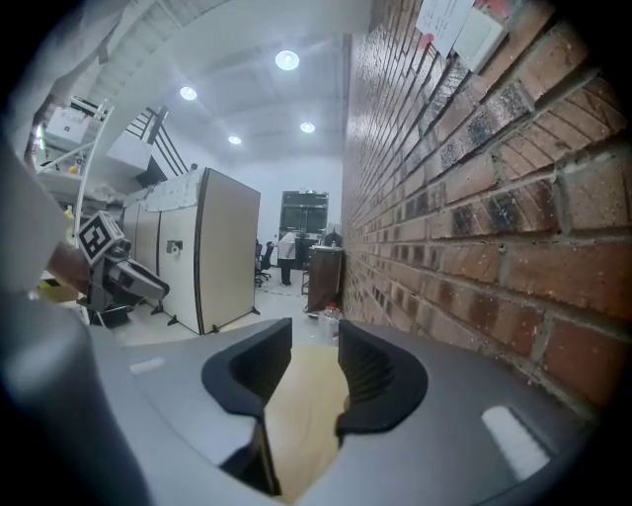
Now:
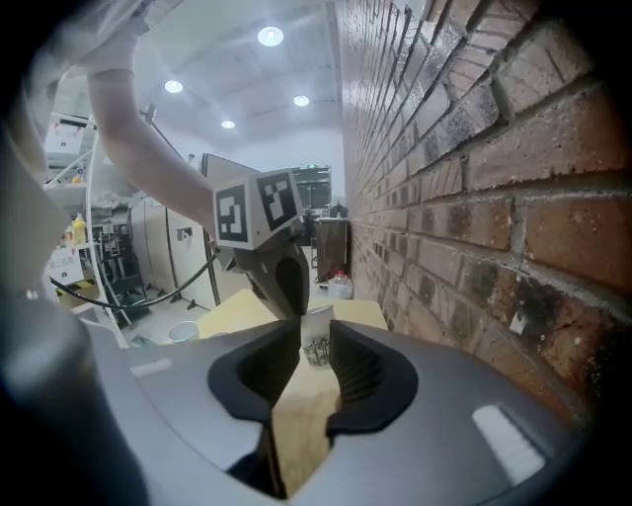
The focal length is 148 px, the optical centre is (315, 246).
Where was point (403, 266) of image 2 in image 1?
[410, 327]
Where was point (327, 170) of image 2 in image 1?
[324, 196]
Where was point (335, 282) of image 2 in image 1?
[326, 314]
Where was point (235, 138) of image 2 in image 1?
[239, 155]
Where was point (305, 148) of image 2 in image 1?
[306, 173]
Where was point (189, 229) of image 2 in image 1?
[179, 243]
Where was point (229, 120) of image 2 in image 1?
[236, 136]
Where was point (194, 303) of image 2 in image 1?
[175, 319]
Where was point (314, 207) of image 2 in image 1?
[309, 231]
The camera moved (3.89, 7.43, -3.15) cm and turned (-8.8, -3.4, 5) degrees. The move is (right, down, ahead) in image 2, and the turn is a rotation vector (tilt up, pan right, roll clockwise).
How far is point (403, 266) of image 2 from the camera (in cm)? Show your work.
In image 1: (410, 327)
Lens distortion: too large to triangulate
Depth ≈ 33.1 cm
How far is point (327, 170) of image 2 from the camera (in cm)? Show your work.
In image 1: (324, 196)
Lens distortion: small
With the camera's turn undone = (324, 196) rotated by (8.8, 3.4, -5) degrees = (328, 168)
Parallax in y = 168 - 170 = -2 px, too small to triangulate
Depth ≈ 501.9 cm
